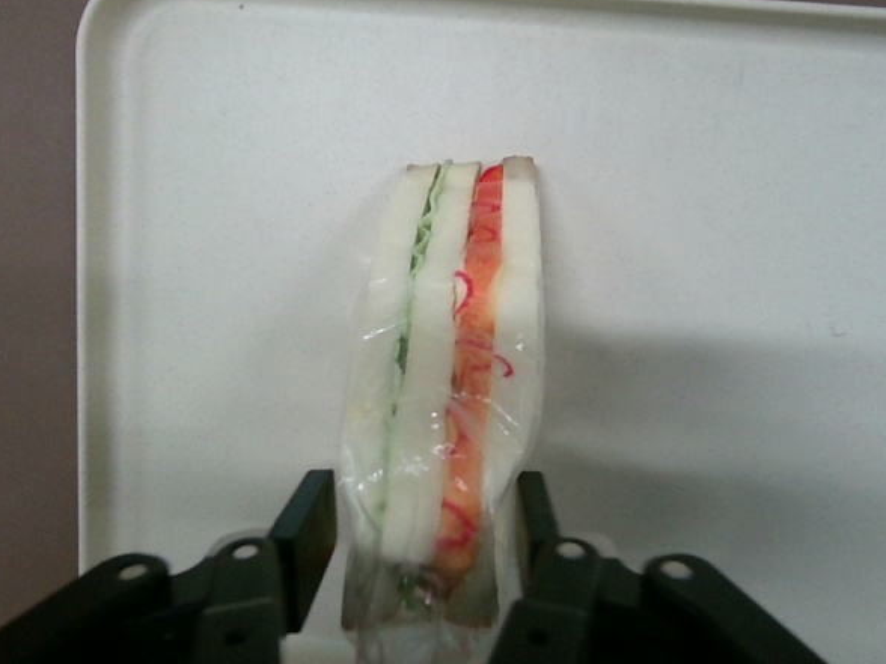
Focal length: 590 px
(1) What move do the gripper fingers need, in their own frame, to reach the wrapped sandwich at pixel (445, 392)?
(A) right by 1 centimetre, up by 3 centimetres, back by 1 centimetre (B) right by 1 centimetre, down by 3 centimetres, back by 1 centimetre
Solution: (A)
